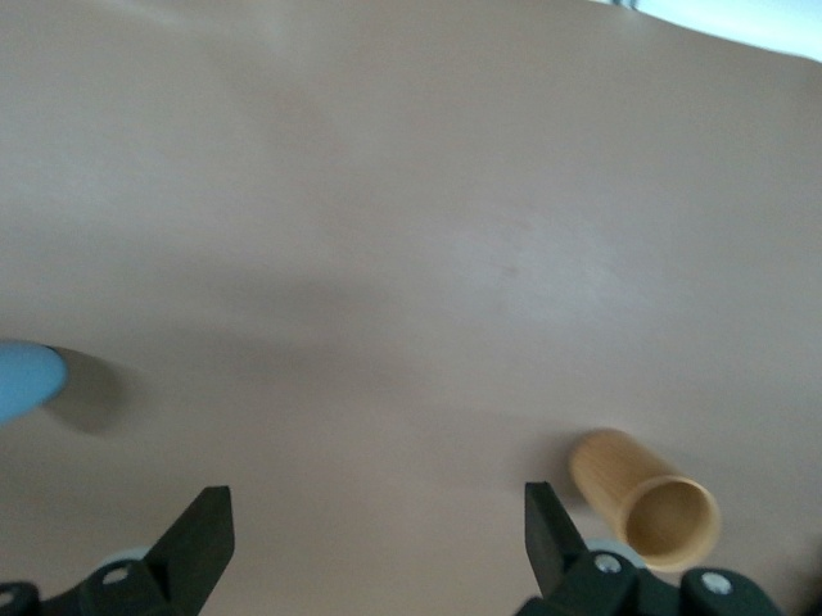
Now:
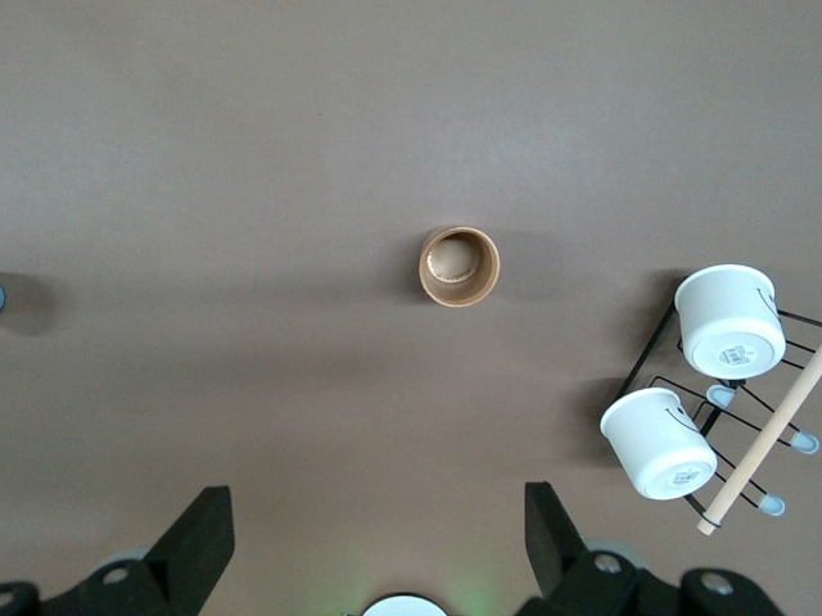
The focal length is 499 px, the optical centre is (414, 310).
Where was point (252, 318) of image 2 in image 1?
[351, 477]
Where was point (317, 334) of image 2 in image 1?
[423, 513]
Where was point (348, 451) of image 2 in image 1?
out of view
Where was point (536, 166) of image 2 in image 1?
[722, 388]
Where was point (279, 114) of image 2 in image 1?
[456, 260]
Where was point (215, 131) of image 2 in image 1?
[377, 258]
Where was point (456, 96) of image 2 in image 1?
[657, 294]
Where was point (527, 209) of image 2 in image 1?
[700, 432]
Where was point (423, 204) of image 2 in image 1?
[588, 399]
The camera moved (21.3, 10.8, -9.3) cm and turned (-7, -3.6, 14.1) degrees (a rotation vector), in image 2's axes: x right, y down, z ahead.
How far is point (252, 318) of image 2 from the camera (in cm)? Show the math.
Same point in image 1: (351, 477)
Lens distortion: small
Without the rotation = (351, 477) rotated by (7, 3.6, -14.1) degrees = (418, 418)
Shift in x = 418 - 252 = 166 px
Pixels from centre = 418 - 414 = 4 px
Depth = (focal length * move right - pixels from centre * move ahead) / shift = (499 * 21.3 - 4 * (-9.3)) / 166 = (10628.7 - (-37.2)) / 166 = 10665.9 / 166 = 64.3 cm
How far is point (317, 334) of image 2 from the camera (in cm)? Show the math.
Same point in image 1: (423, 513)
Lens distortion: small
Without the rotation = (423, 513) rotated by (7, 3.6, -14.1) degrees = (493, 435)
Shift in x = 493 - 317 = 176 px
Pixels from centre = 493 - 414 = 79 px
Depth = (focal length * move right - pixels from centre * move ahead) / shift = (499 * 21.3 - 79 * (-9.3)) / 176 = (10628.7 - (-734.7)) / 176 = 11363.4 / 176 = 64.6 cm
